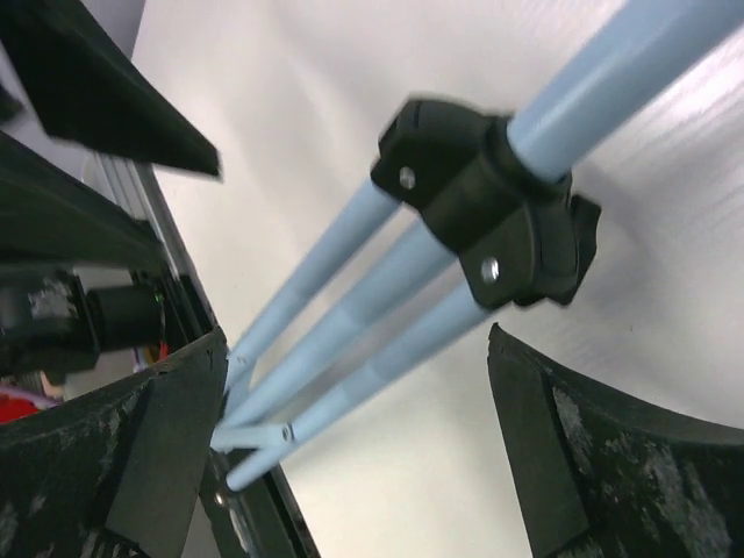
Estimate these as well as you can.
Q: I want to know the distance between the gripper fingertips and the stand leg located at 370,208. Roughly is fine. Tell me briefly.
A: Approximately 44 mm.
